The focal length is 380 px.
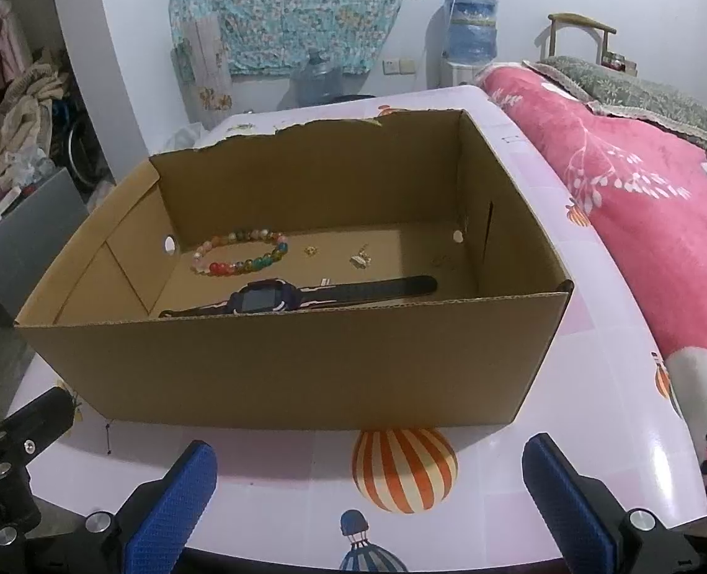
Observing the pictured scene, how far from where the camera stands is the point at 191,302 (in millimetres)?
324

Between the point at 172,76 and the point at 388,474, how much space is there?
2217 millimetres

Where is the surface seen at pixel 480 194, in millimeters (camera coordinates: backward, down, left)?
(-259, -68, -90)

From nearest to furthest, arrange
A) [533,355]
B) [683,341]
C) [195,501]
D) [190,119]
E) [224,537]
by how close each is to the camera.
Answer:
[195,501] → [533,355] → [224,537] → [683,341] → [190,119]

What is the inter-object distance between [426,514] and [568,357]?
0.14m

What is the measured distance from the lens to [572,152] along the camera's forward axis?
0.41 meters

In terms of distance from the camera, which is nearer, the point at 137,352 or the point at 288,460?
the point at 137,352

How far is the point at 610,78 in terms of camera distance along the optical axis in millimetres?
558

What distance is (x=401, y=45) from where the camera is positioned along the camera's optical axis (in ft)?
5.72

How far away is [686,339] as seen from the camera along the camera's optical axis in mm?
197

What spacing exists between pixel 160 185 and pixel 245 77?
1894mm

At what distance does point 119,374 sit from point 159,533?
152 millimetres

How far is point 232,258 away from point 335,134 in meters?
0.15

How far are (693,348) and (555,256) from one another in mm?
175

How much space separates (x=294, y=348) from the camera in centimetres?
15.8

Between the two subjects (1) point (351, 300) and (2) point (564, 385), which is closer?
(2) point (564, 385)

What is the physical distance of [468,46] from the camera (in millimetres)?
1552

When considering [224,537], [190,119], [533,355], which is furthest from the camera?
[190,119]

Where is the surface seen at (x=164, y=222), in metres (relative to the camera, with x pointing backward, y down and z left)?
(-0.353, -0.071, 0.191)

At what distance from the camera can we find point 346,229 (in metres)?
0.37

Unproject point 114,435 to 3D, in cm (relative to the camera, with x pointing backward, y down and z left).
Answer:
(-23.1, 10.5, 18.2)

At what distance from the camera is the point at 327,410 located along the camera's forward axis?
0.20 m

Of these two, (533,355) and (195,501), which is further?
(533,355)
